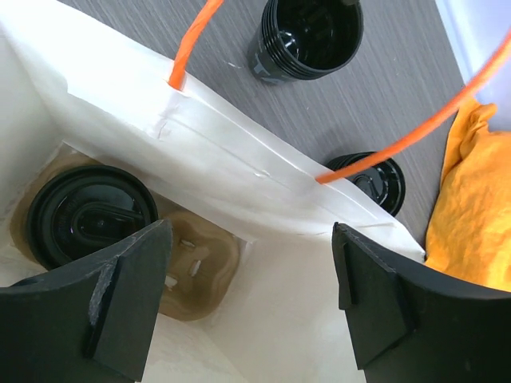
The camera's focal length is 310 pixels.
Prompt: In a photo editor, should I drag the black lid at pixel (89, 207) right or left to bring it horizontally closer to the small round black disposable cup at pixel (306, 39)?
A. right
B. left
Response: A

Prompt: If you scatter-plot the objects' pixel coordinates on matplotlib's default y-up axes without inverting them, which of the black lid at pixel (89, 207) or the small round black disposable cup at pixel (306, 39) is plotted lower?
A. the small round black disposable cup
B. the black lid
Response: A

Prompt: To drag a cursor across this photo from the small round black disposable cup at pixel (306, 39) to the black lid at pixel (89, 207), which way would you move the mouse, left or right?
A. right
B. left
Response: B

Prompt: Discarding the one that sits higher in the picture, which of the small round black disposable cup at pixel (306, 39) or the black lid at pixel (89, 207) is kept?
A. the small round black disposable cup
B. the black lid
Response: B

Prompt: Making a collage where they overlap and the real depth order is kept, which of the black lid at pixel (89, 207) or the small round black disposable cup at pixel (306, 39) goes behind?
A. the black lid
B. the small round black disposable cup
Response: B

